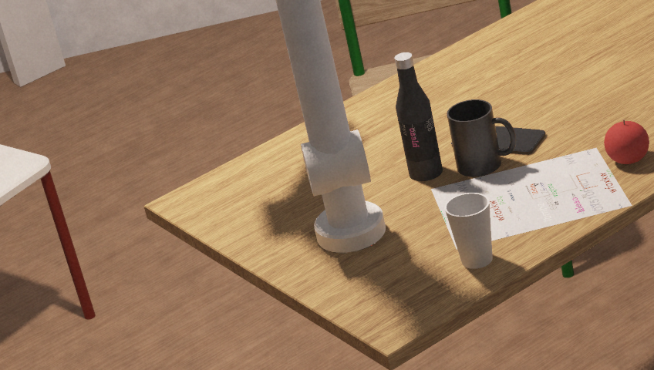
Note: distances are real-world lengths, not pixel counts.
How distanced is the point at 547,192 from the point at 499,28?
0.660m

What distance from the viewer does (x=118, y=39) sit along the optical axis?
600.8 centimetres

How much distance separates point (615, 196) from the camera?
299.8 centimetres

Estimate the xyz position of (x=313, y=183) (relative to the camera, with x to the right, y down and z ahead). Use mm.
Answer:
(-22, -3, 2949)

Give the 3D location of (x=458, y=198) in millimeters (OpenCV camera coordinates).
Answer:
(210, 22, 2894)

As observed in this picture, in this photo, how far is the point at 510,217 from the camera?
9.865 feet

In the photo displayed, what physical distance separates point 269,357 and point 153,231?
76.0 centimetres

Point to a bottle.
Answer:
(416, 123)

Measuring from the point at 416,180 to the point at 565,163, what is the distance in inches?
10.26

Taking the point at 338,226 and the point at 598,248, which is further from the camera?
the point at 598,248

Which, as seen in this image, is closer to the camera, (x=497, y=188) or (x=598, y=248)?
(x=497, y=188)

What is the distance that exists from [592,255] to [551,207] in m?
1.420

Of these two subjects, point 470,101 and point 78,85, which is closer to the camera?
point 470,101

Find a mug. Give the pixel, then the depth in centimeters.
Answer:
(477, 137), 310.5 centimeters

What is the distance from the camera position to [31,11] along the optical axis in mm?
5823

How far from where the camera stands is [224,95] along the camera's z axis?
5543 mm

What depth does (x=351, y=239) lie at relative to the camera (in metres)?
2.994

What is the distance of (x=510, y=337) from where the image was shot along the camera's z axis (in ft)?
13.691

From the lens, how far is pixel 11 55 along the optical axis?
5831 millimetres
